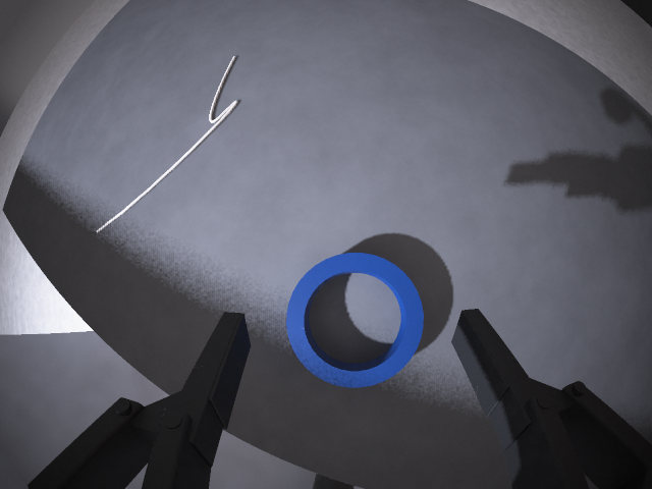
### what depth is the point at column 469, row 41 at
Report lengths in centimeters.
26.2 centimeters from the camera.

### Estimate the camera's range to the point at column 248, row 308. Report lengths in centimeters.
Its depth is about 23.3 centimeters.

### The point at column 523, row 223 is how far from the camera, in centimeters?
That's 21.9 centimeters.

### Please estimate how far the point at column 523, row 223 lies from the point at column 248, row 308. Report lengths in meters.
roughly 0.266 meters

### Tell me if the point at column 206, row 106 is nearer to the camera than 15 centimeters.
nope

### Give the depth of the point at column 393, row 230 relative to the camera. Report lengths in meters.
Looks like 0.231 meters.

